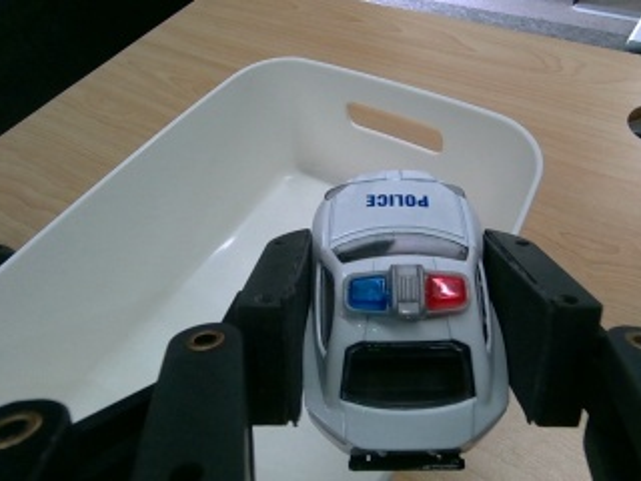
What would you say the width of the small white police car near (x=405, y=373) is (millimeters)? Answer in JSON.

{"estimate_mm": 37}

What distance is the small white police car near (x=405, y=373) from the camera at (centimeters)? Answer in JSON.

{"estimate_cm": 8.3}

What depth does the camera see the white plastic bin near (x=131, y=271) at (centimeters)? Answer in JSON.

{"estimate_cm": 26.6}

